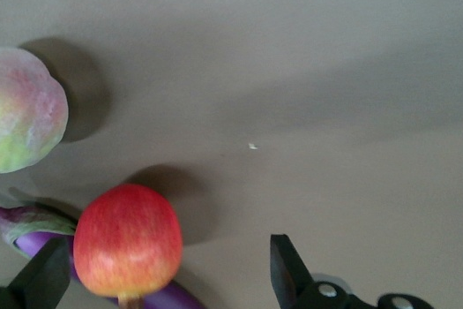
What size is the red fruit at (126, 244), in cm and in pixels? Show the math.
Actual size ≈ 7.8 cm
Endpoints: (87, 288), (167, 201)
Apparent size = √((167 − 87)² + (288 − 201)²) = 118 px
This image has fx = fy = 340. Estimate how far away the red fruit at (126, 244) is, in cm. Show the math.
Depth = focal length × actual size ÷ apparent size = 340 × 7.8 ÷ 118 = 22.5 cm
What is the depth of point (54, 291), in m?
0.132
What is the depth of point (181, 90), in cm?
24.2
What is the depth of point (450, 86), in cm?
22.8
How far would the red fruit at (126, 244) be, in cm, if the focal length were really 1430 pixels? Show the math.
Depth = focal length × actual size ÷ apparent size = 1430 × 7.8 ÷ 118 = 94.5 cm
